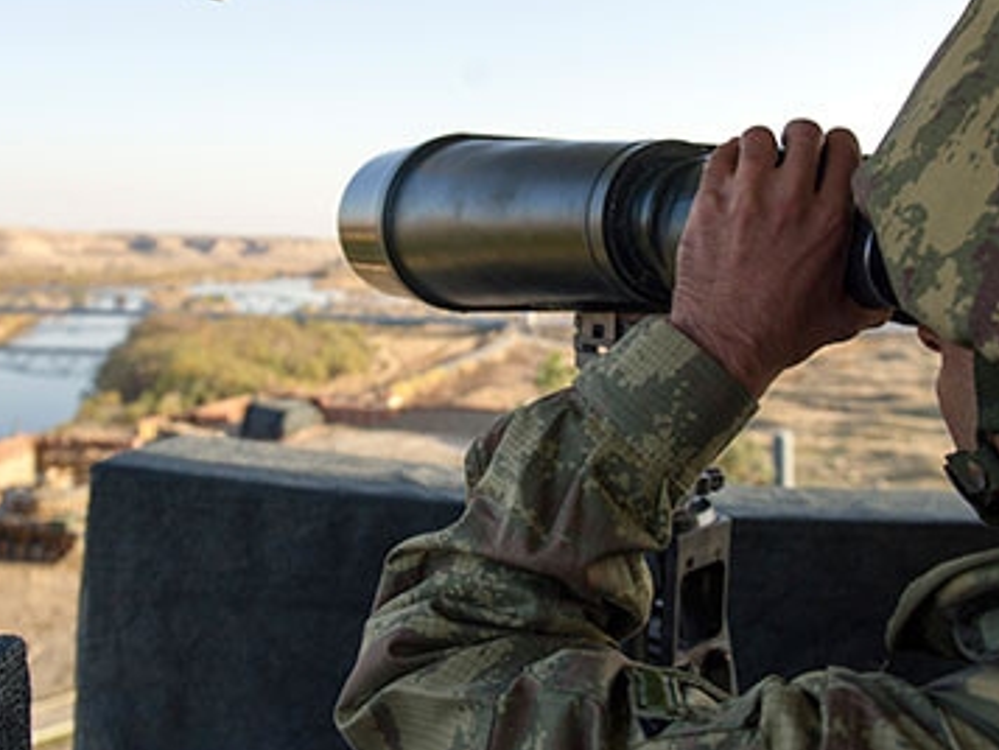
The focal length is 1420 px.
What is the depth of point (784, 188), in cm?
79.1
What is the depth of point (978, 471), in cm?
73.7
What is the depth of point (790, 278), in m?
0.784
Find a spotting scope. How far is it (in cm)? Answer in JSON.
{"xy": [541, 225], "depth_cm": 99.6}
